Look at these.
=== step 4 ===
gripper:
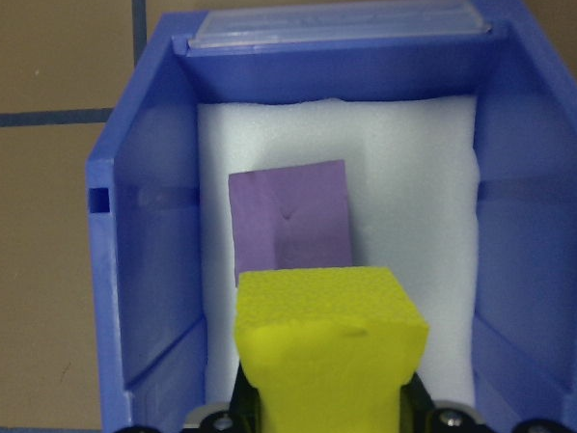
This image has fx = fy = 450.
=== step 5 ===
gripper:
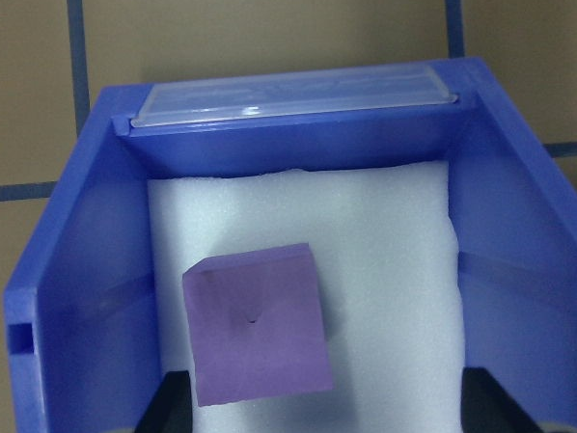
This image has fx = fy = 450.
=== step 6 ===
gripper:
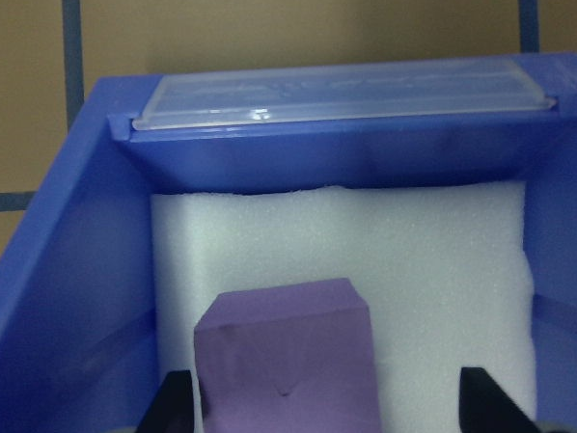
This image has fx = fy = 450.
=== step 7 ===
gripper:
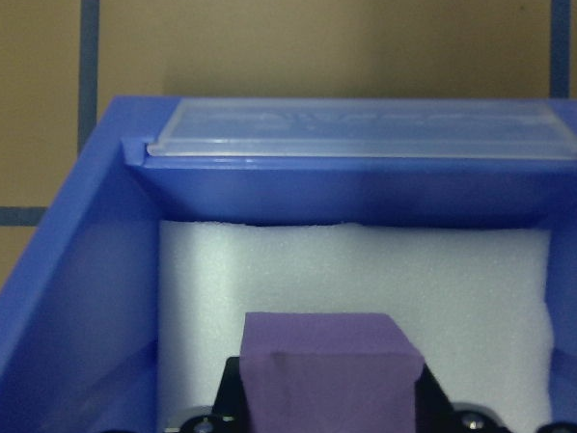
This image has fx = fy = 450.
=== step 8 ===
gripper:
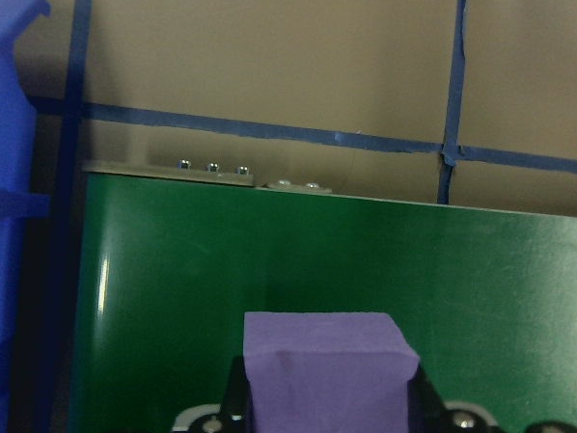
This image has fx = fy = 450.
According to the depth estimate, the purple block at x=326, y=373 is 14 cm from the camera.
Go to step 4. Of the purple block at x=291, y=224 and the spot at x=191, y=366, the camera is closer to the purple block at x=291, y=224.
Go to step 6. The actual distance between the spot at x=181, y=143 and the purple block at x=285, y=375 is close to 9 cm.
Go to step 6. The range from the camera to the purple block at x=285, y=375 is 15 cm.
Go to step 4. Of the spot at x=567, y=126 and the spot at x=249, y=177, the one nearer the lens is the spot at x=567, y=126.
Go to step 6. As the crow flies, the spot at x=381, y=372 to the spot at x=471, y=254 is 7 cm.
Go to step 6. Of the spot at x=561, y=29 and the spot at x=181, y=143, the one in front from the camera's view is the spot at x=181, y=143.
